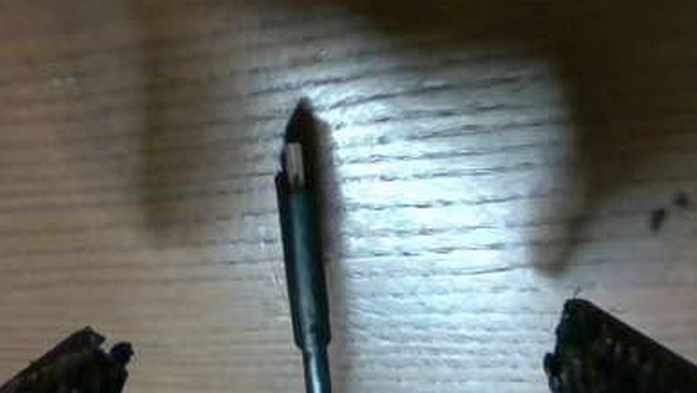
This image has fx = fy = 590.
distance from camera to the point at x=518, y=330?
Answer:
Estimated at 4.5 in.
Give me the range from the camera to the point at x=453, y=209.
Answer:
About 3.9 in from the camera.
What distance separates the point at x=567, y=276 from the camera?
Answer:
Somewhere near 4.1 in.
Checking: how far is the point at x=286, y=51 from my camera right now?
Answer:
I'd say 3.4 in.
